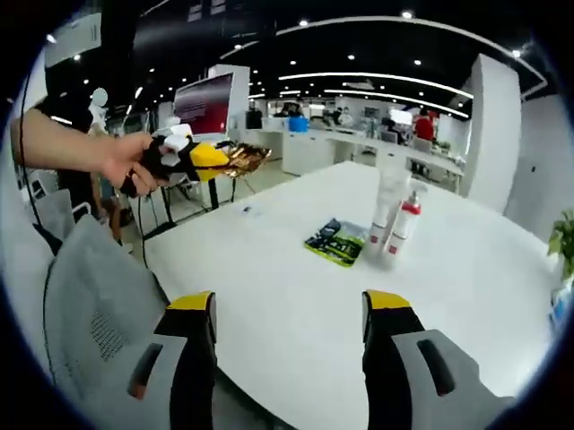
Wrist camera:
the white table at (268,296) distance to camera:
0.28 m
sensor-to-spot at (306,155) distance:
2.96 m
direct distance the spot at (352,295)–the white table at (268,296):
0.14 m
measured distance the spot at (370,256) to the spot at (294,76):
5.72 m
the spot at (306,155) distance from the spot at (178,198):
2.02 m
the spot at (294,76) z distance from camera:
4.46 m
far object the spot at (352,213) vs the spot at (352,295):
the spot at (352,213)
